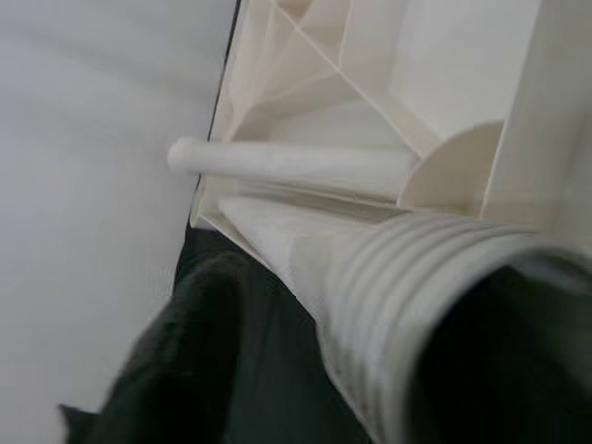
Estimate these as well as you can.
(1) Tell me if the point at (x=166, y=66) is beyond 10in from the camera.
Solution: yes
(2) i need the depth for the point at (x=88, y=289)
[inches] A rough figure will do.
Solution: 25in.
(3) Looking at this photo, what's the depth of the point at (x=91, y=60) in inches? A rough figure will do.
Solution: Looks like 24in.
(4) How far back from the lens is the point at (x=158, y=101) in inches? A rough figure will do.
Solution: 25in or so.
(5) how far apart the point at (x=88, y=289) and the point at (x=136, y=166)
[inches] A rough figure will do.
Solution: My estimate is 9in.
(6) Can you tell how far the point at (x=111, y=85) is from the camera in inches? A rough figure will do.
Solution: Maybe 24in.
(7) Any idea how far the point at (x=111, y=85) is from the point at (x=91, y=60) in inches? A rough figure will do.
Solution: I get 2in.
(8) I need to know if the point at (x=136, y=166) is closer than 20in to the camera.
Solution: no
